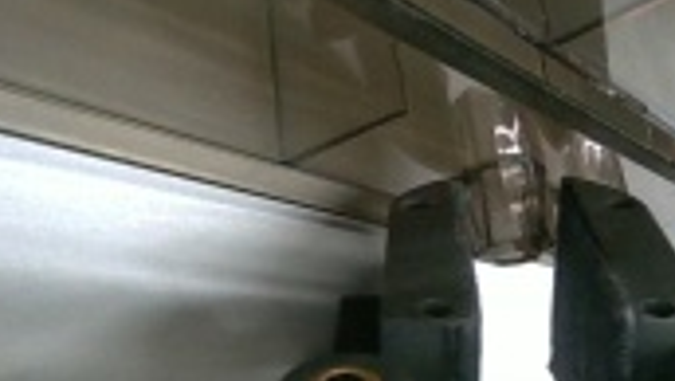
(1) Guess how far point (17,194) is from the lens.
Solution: about 80 millimetres
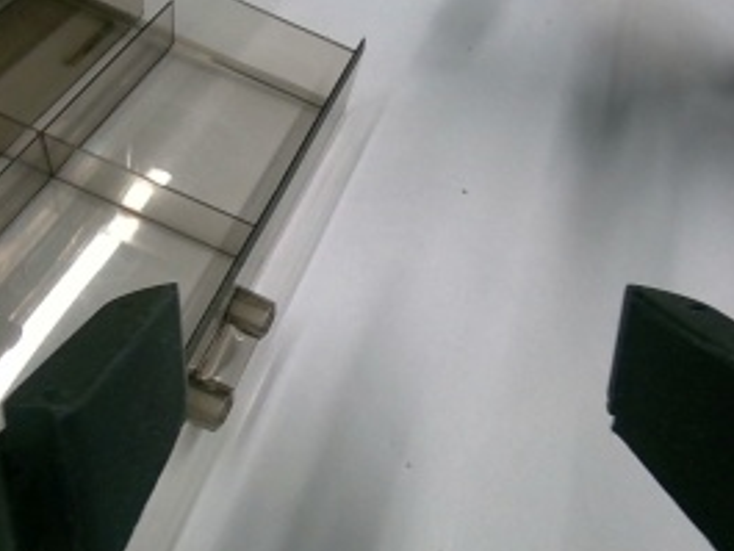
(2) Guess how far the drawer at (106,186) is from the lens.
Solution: about 178 millimetres
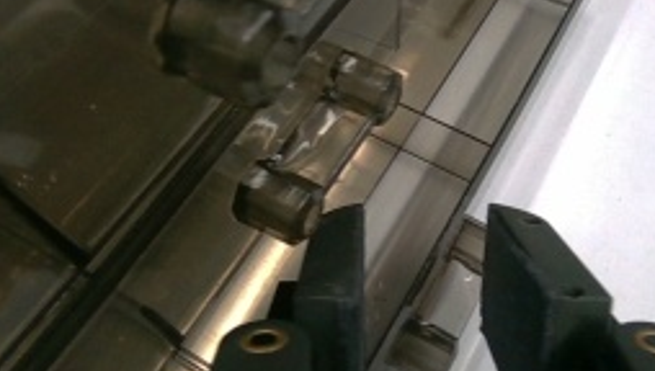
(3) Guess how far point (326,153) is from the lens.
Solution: about 89 millimetres
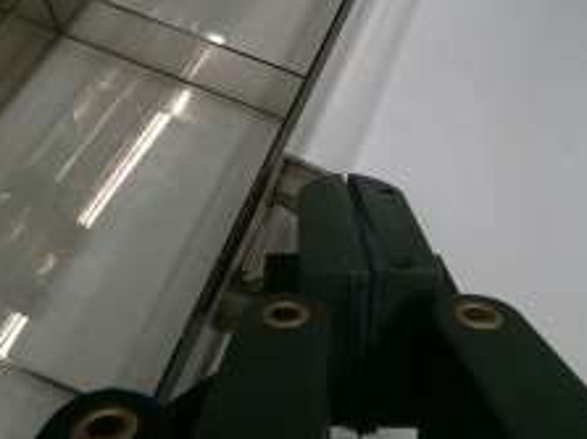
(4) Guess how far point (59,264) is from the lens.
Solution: about 119 millimetres
